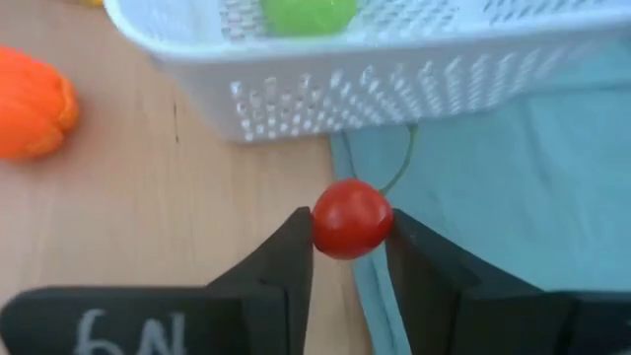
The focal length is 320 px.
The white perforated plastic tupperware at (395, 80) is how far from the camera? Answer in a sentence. The camera is 119 mm from the white perforated plastic tupperware at (395, 80).
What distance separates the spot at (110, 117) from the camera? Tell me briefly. Maybe 164 mm.
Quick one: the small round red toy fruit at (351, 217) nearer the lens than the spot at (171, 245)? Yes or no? yes
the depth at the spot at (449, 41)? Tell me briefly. Somewhere near 98 mm.
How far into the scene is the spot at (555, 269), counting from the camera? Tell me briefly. Depth: 163 mm.
